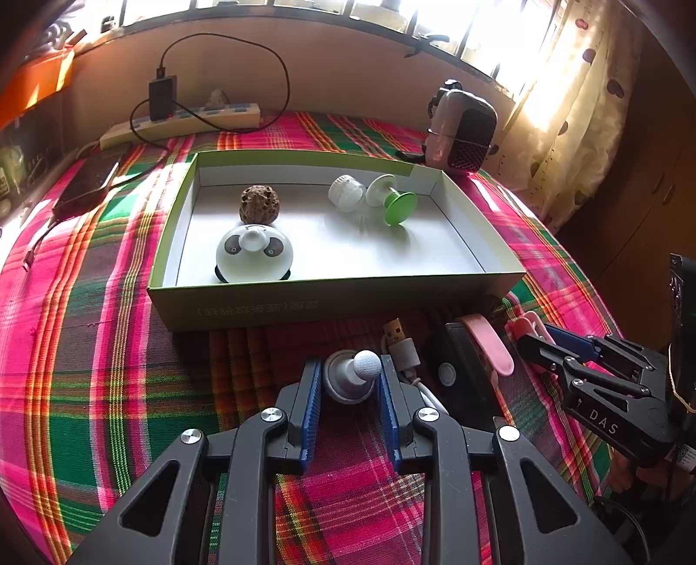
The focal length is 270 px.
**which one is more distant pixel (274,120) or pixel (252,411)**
pixel (274,120)

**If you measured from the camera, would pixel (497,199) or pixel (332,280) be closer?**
pixel (332,280)

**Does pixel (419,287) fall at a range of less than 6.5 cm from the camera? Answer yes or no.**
No

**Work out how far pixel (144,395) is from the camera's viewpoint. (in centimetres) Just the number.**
9.5

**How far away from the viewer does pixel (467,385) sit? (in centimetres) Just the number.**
11.5

